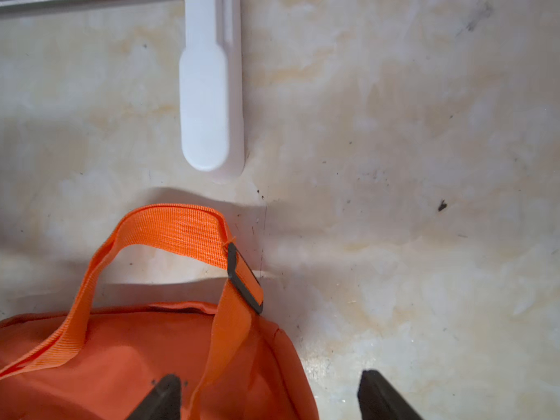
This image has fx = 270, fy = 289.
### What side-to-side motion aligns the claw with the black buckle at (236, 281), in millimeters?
left by 20 mm

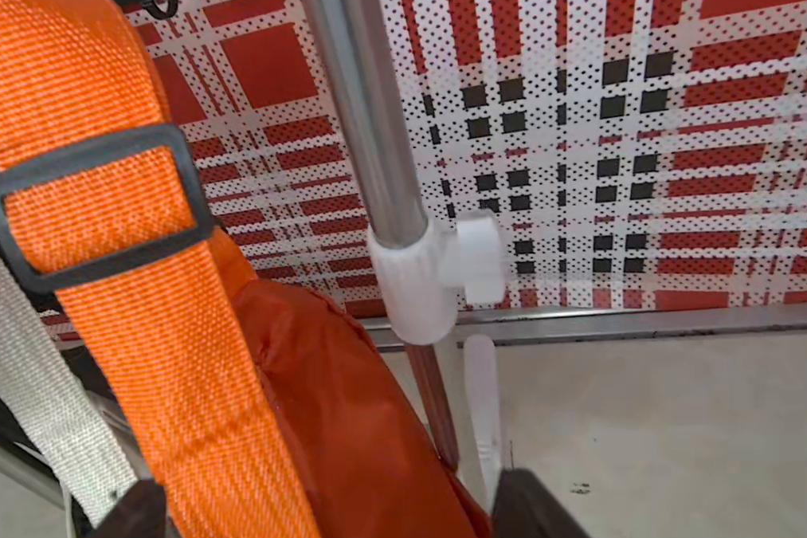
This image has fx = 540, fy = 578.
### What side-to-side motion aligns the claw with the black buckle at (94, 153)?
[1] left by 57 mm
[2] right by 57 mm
[1] left by 57 mm

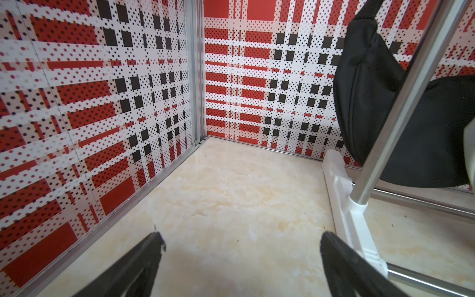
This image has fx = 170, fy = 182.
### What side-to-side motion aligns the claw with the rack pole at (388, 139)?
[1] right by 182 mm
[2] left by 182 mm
[1] right by 182 mm

